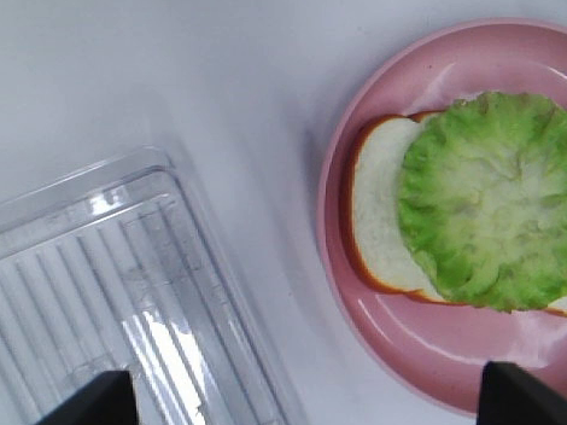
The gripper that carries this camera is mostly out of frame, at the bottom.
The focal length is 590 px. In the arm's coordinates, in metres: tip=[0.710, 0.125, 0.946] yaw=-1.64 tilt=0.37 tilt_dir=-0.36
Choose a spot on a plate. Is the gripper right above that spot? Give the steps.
Plate: pixel (436, 347)
Spot straight below the gripper: (253, 304)
Offset right in the picture ≈ 0.102 m
Offset up in the picture ≈ -0.022 m
Picture right, in the arm's axes = (cos(yaw), sin(yaw)) = (cos(-1.64), sin(-1.64)) = (-0.069, -0.998)
Picture up, in the arm's axes = (-sin(yaw), cos(yaw)) = (0.998, -0.069)
Move = offset right * picture right + offset up * picture up = 0.102 * (-0.069, -0.998) + (-0.022) * (0.998, -0.069) = (-0.029, -0.100) m
Goal = tip + move = (0.710, 0.125) + (-0.029, -0.100) = (0.681, 0.025) m
Length of the move = sqrt((-0.029)^2 + (-0.100)^2) = 0.104 m
Lined up (within 0.02 m)? 0.104 >= 0.02, so no
